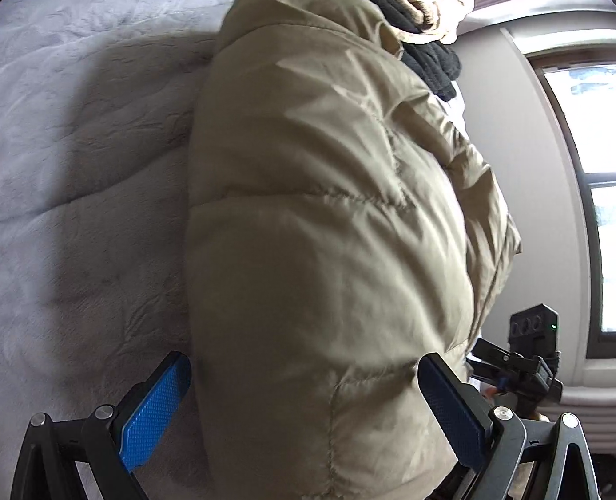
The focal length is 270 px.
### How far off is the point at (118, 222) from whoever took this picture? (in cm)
12 cm.

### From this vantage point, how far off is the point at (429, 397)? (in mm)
89 mm.

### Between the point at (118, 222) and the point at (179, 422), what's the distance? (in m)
0.11 m.

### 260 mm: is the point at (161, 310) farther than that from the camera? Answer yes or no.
No.

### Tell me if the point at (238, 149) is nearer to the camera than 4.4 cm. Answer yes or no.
No.

